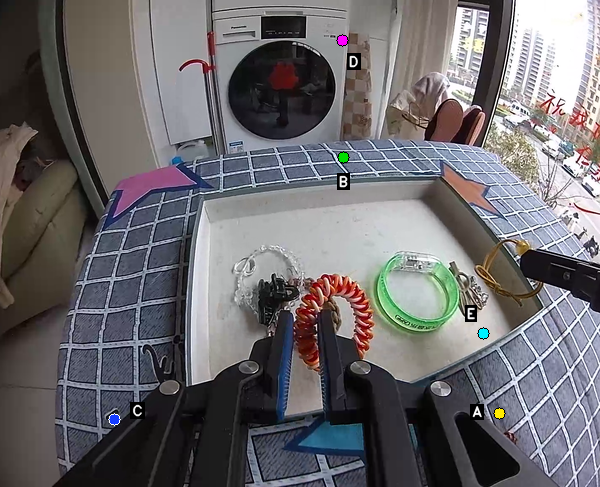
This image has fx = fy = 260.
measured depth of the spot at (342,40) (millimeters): 914
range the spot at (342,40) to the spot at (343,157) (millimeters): 976
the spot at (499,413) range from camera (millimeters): 125
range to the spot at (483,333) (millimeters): 177
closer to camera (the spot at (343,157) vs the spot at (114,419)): spot at (114,419)
